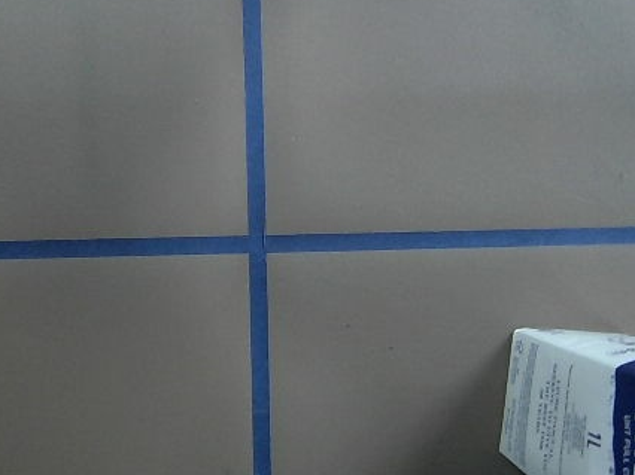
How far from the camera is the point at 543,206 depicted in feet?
1.287

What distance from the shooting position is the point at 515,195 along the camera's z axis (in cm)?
39.1

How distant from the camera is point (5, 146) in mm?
367

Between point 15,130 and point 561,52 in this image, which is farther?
point 561,52

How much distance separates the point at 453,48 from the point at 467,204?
86 millimetres

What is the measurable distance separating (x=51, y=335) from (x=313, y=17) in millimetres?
224

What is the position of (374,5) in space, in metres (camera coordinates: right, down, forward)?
(0.031, -0.127, 0.382)

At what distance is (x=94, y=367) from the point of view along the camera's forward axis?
0.373 metres

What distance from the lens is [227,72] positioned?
37.6cm

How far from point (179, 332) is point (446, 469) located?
0.168 m

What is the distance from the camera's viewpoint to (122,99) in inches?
14.62

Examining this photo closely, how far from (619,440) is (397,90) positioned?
0.678 ft

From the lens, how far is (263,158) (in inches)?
14.90

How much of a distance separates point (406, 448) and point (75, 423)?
18.3 centimetres

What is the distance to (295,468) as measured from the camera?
38.4cm

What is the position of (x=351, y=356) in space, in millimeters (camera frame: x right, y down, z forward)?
(19, 66, 385)

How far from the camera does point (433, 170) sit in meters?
0.386

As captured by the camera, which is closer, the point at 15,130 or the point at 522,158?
the point at 15,130

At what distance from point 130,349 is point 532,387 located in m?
0.213

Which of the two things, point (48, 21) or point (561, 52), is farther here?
point (561, 52)

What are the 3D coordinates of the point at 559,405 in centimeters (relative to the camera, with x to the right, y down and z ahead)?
(11.4, 7.9, 32.9)
